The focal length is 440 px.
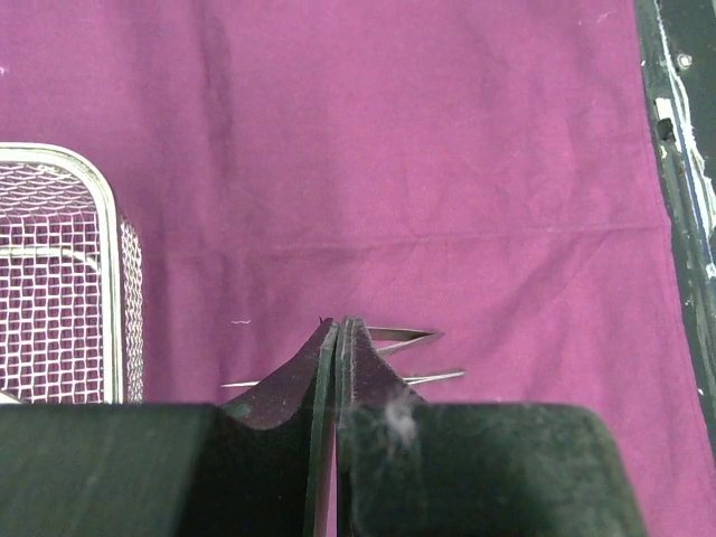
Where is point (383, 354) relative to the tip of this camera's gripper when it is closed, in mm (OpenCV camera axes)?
(19, 25, 90)

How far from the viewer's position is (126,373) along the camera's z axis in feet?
0.505

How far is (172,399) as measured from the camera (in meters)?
0.211

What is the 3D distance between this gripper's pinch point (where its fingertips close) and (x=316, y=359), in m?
0.046

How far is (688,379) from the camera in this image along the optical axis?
0.290 meters

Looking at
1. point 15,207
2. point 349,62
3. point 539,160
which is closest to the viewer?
point 15,207

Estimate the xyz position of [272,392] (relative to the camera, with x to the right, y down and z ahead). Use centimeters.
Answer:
(-1.7, 2.3, 8.4)

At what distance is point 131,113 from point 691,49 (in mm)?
399

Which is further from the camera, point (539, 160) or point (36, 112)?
point (539, 160)

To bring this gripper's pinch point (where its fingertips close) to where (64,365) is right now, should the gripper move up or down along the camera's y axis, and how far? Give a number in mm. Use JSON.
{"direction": "down", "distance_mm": 24}

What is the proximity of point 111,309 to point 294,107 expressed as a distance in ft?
0.501

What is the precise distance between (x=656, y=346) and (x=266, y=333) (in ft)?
0.826

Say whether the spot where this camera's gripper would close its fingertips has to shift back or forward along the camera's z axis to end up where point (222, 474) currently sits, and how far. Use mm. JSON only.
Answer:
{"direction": "back", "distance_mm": 115}

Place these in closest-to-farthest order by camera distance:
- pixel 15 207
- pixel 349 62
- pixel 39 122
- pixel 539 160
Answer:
pixel 15 207
pixel 39 122
pixel 349 62
pixel 539 160

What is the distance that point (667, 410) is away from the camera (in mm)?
282

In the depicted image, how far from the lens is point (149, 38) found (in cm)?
23.3

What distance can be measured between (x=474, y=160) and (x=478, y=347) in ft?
0.376

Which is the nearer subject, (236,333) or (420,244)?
(236,333)

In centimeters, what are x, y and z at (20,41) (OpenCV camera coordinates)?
(-17.2, -11.7, 21.9)

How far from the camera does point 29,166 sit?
0.508 feet

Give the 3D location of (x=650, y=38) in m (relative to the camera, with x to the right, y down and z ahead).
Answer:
(0.217, -0.177, 0.326)

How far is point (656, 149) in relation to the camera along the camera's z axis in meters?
0.311

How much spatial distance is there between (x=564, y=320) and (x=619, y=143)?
135 mm

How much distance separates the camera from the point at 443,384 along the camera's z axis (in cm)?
24.6

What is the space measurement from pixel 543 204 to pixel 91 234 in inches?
10.19

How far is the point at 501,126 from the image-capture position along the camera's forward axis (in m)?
0.281

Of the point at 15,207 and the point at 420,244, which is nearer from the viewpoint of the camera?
the point at 15,207
